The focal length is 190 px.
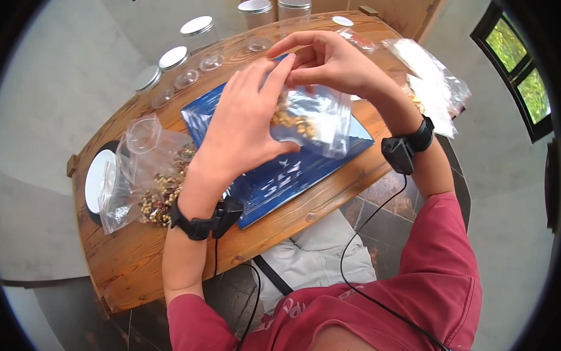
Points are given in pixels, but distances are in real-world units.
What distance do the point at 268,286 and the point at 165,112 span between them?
52.7cm

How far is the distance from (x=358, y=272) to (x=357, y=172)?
25.1cm

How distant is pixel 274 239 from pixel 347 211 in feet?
2.75

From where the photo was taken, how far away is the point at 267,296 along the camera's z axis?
0.39 meters

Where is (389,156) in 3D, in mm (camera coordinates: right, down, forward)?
(148, -27, 224)

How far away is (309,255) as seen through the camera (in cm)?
42.5

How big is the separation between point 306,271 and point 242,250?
0.616ft

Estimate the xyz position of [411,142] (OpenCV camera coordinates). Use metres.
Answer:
(0.187, -0.049, 0.216)

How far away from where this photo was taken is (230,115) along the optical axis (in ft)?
0.64

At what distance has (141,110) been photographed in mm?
423

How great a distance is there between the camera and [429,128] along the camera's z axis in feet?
0.65

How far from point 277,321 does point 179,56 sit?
1.897 ft

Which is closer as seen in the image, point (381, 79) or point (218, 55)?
point (381, 79)

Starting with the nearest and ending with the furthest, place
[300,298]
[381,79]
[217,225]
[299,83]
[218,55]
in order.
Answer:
1. [381,79]
2. [299,83]
3. [217,225]
4. [300,298]
5. [218,55]

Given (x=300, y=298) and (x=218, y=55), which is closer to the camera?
(x=300, y=298)

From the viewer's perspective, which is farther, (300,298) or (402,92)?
(300,298)

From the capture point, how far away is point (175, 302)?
0.666ft

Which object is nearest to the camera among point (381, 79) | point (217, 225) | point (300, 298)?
point (381, 79)

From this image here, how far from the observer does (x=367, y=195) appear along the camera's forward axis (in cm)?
109.1

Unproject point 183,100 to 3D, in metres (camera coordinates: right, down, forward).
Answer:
(-0.259, -0.207, 0.429)

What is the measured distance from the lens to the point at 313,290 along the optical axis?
1.116ft

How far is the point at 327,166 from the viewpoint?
0.35m

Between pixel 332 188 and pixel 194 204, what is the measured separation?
24.9cm
